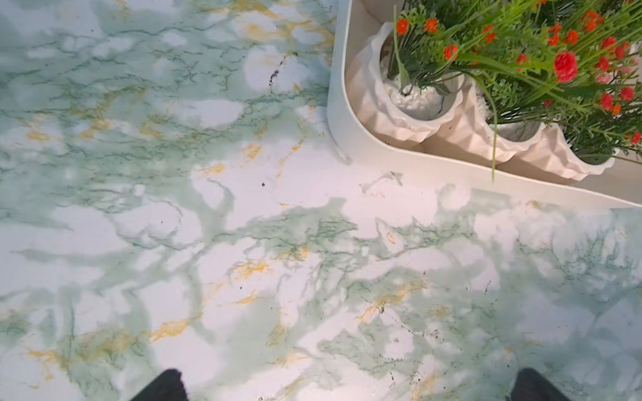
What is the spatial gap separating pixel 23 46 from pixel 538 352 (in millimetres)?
526

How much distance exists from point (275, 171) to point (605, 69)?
0.809 ft

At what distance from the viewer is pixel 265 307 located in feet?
0.929

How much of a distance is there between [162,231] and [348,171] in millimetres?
164

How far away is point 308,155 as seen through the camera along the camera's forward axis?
31.1cm

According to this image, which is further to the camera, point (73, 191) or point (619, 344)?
point (619, 344)

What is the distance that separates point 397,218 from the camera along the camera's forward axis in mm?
327

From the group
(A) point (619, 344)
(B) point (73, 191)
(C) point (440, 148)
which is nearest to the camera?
(B) point (73, 191)

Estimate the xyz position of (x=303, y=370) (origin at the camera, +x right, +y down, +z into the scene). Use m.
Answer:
(-0.013, 0.132, 0.284)

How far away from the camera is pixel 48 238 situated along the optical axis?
251mm

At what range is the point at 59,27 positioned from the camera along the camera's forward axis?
0.271 meters

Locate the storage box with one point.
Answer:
[472,173]

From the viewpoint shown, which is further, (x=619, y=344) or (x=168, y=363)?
(x=619, y=344)

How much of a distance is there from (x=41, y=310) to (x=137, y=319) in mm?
59

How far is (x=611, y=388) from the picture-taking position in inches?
14.52

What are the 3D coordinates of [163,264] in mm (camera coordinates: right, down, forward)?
(-119, 46, 268)

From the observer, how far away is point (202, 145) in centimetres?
28.7

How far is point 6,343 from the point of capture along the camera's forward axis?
0.238 metres
